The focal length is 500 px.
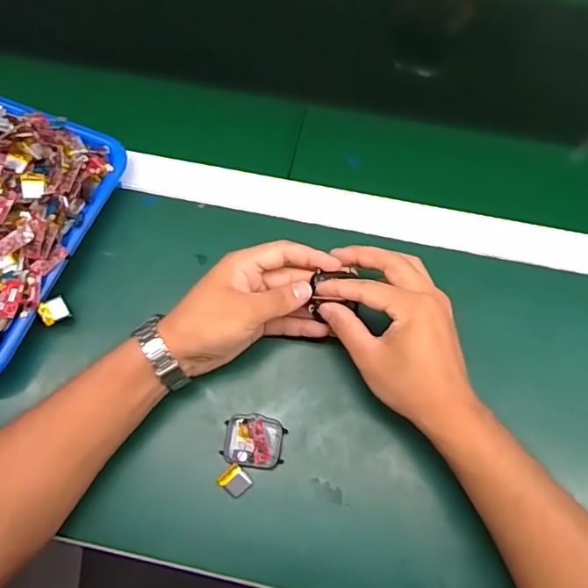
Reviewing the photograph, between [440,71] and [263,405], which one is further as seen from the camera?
[440,71]

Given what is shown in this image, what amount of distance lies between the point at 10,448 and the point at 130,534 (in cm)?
10.4

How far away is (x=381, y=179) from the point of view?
83.5cm

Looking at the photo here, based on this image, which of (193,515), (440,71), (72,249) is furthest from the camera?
(440,71)

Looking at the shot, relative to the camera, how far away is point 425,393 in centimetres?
33.5

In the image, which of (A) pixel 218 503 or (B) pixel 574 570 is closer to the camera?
(B) pixel 574 570

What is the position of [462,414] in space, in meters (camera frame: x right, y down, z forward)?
(0.111, 0.080, 0.332)

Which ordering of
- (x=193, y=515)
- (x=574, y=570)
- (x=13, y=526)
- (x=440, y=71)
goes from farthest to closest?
(x=440, y=71) → (x=193, y=515) → (x=13, y=526) → (x=574, y=570)

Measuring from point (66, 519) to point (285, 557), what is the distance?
0.160 metres

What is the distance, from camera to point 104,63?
1208 mm

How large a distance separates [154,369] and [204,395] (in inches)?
2.28

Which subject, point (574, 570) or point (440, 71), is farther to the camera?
point (440, 71)

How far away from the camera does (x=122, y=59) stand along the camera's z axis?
1.189m

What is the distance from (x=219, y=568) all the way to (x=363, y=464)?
129mm

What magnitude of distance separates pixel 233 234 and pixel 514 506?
1.016ft

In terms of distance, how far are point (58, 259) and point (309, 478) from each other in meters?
0.270

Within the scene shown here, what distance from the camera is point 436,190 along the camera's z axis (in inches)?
31.88

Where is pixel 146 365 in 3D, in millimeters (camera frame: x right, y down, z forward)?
(-106, 51, 360)

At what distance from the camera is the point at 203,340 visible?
0.359 metres

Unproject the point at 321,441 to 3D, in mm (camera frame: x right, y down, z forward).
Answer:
(22, 117, 399)

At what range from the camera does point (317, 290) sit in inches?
15.07

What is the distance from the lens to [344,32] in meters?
1.035

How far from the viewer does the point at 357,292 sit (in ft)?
1.172
